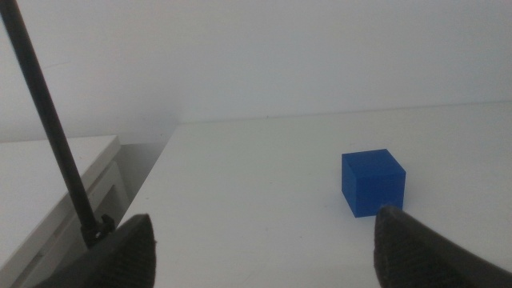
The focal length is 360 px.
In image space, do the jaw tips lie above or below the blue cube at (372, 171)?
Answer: Below.
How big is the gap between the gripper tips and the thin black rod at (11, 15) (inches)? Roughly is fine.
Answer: Around 15 inches.
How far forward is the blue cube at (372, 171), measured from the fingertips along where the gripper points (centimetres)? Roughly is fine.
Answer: Around 23 centimetres.
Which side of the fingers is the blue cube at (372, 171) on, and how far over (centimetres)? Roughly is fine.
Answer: 11 centimetres to the right.
